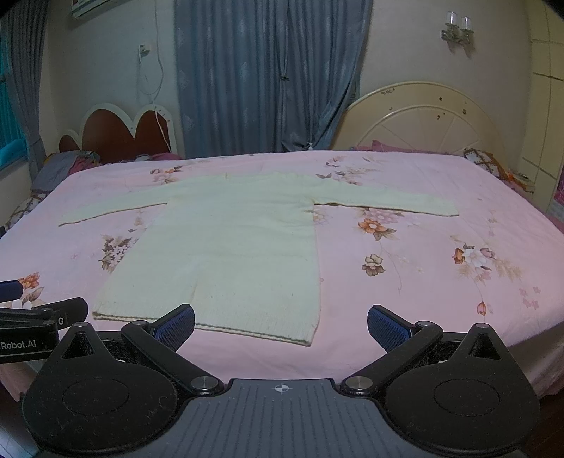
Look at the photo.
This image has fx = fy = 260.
the surface at 253,42 depth estimate (feet): 5
the surface at 177,125 depth estimate (feet): 6
the surface at 148,105 depth estimate (feet): 5
the surface at 319,22 depth estimate (feet): 4
